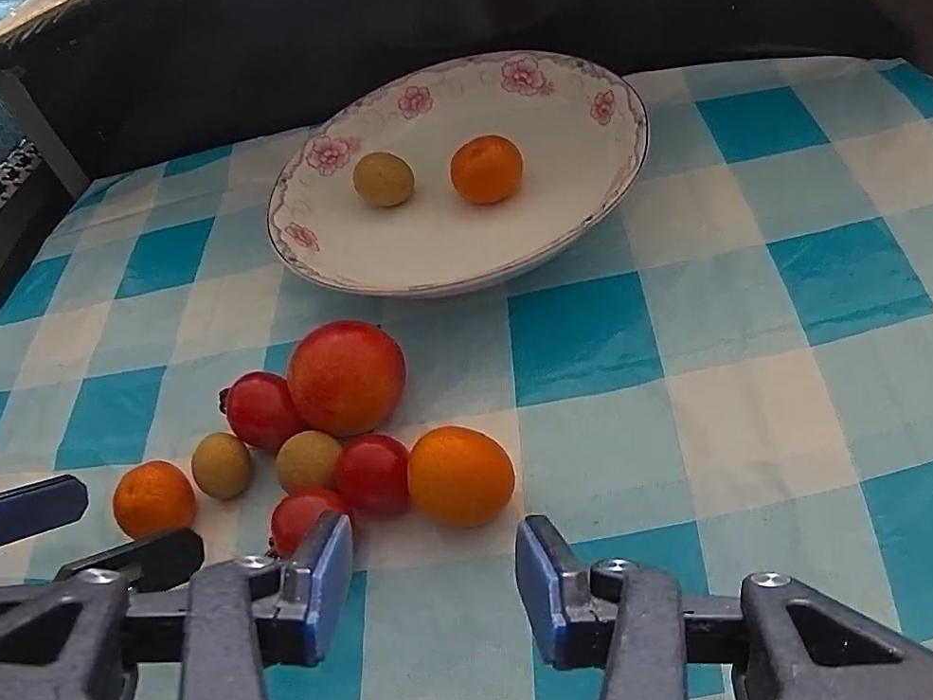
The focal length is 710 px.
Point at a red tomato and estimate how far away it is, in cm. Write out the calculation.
Location: (374, 462)
Endpoints: (370, 434), (370, 514)
Size in the image = 514 - 434 = 80 px
Physical size ~ 2.8 cm
Distance = focal length * physical size / size in the image = 710 * 2.8 / 80 = 24.8 cm
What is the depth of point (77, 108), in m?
0.44
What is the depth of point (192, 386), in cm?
32.3
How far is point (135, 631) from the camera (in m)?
0.09
